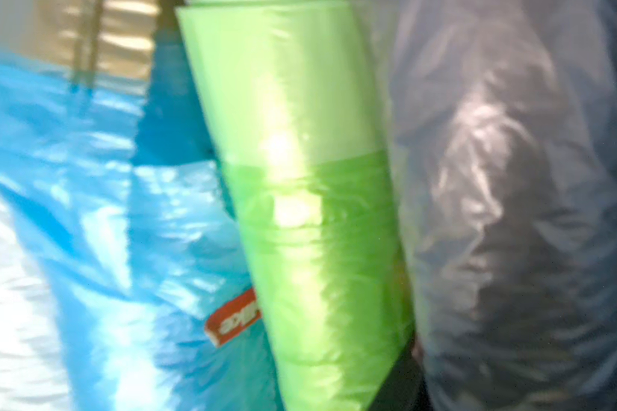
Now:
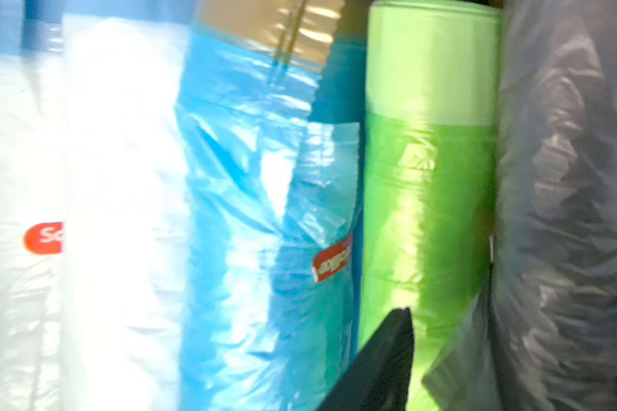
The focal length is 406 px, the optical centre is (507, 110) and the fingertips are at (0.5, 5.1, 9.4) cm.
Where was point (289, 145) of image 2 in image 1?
[112, 199]
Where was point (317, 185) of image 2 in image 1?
[181, 239]
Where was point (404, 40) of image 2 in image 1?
[234, 54]
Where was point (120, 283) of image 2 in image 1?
out of view
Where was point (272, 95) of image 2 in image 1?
[77, 134]
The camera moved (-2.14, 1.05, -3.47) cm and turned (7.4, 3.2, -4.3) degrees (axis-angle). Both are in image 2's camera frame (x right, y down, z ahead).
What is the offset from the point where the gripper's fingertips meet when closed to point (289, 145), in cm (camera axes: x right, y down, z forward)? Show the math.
Match in image 1: (112, 199)
Lens distortion: small
Corrected for the turn = (112, 199) rotated by (-7.4, -3.2, 4.3) degrees = (42, 229)
Disparity in x = 42 − 289 = -247 px
Pixels from centre = 42 − 507 = -465 px
Depth = (focal length × move right − pixels from centre × move ahead) / disparity = (406 × (-2.14) − (-465) × (-3.47)) / (-247) = (-868.84 − 1613.55) / (-247) = -2482.39 / (-247) = 10.1 cm
Right of the camera = (x − centre x) × depth / focal length = (289 − 507) × 10.1 / 406 = -5.4 cm
Down from the camera = (y − centre y) × depth / focal length = (145 − 110) × 10.1 / 406 = 0.9 cm
From the fingertips = (right, down, depth) − fingertips = (-5.4, 0.9, 10.1) − (0.5, 5.1, 9.4) = (-5.9, -4.2, 0.7) cm
Would closing now pinch that exact spot? no
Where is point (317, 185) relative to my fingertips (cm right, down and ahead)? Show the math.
Match in image 1: (181, 239)
Lens distortion: small
Corrected for the turn = (181, 239) rotated by (-7.4, -3.2, 4.3) degrees = (112, 279)
Disparity in x = 112 − 317 = -205 px
Pixels from centre = 112 − 507 = -395 px
Depth = (focal length × move right − pixels from centre × move ahead) / disparity = (406 × (-2.14) − (-395) × (-3.47)) / (-205) = (-868.84 − 1370.65) / (-205) = -2239.49 / (-205) = 10.9 cm
Right of the camera = (x − centre x) × depth / focal length = (317 − 507) × 10.9 / 406 = -5.1 cm
Down from the camera = (y − centre y) × depth / focal length = (185 − 110) × 10.9 / 406 = 2.0 cm
From the fingertips = (right, down, depth) − fingertips = (-5.1, 2.0, 10.9) − (0.5, 5.1, 9.4) = (-5.6, -3.1, 1.5) cm
Would closing now pinch that exact spot? no
